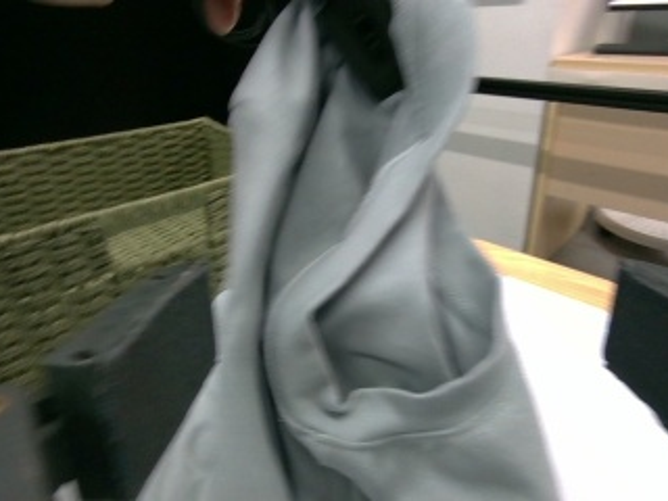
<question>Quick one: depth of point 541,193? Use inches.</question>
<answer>Somewhere near 56.5 inches.</answer>
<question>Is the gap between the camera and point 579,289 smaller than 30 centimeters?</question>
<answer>no</answer>
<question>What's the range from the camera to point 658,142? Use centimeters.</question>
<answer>Around 115.4 centimeters.</answer>
